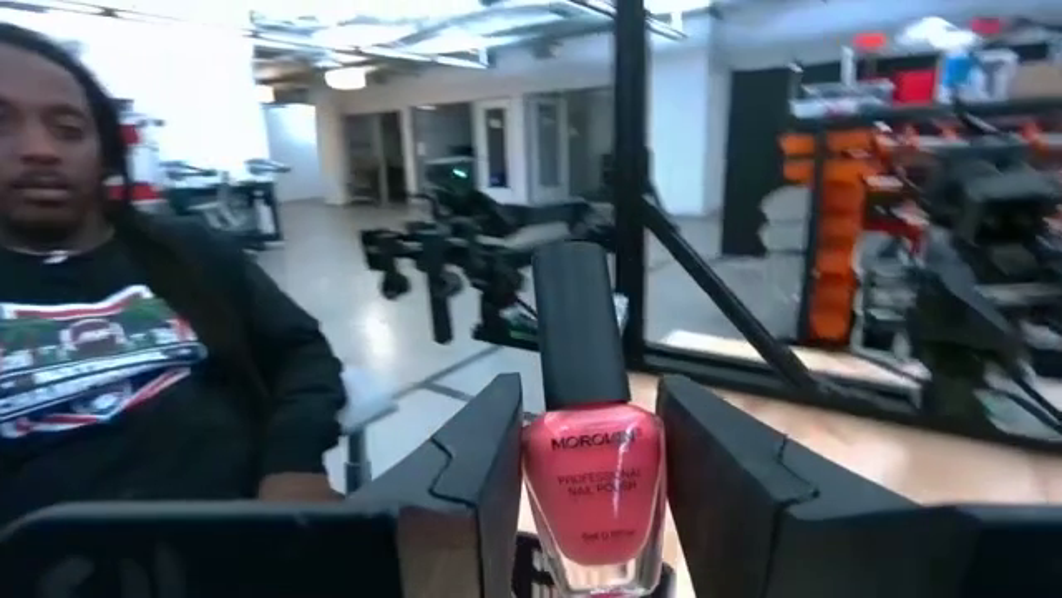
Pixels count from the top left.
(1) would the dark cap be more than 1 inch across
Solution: No
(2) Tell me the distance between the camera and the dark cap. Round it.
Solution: 4 inches
